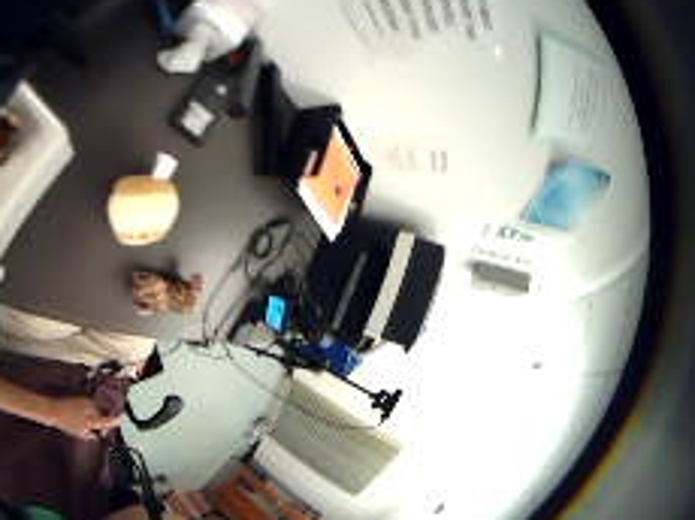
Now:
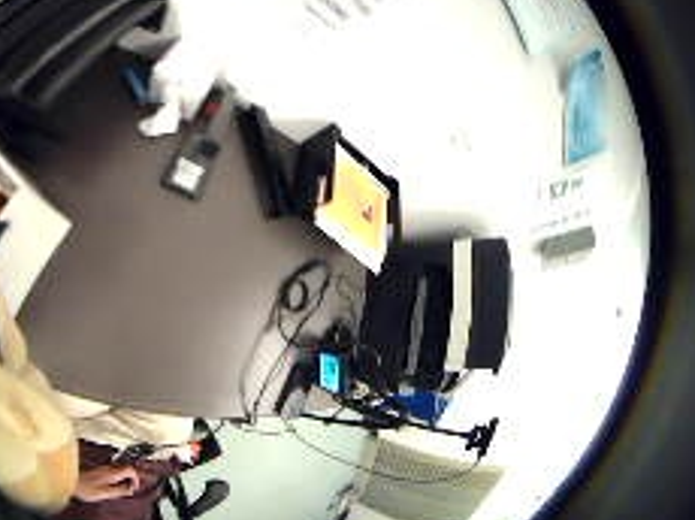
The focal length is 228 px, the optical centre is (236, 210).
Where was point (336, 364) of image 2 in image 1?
[283, 307]
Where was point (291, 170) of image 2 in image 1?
[286, 133]
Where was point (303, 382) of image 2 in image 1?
[253, 318]
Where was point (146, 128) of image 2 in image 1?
[164, 61]
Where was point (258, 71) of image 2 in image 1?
[290, 34]
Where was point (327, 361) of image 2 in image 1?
[275, 303]
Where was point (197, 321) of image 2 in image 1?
[181, 257]
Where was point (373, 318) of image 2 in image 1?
[316, 275]
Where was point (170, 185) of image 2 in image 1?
[178, 126]
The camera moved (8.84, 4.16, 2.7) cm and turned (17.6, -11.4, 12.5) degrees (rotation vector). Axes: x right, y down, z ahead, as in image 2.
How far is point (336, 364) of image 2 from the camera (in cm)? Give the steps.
Match in image 1: (283, 307)
Lens distortion: too large to triangulate
Depth by eye ≈ 45.9 cm
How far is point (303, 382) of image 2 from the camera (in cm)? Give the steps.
Match in image 1: (253, 318)
Lens distortion: too large to triangulate
Depth by eye ≈ 48.1 cm
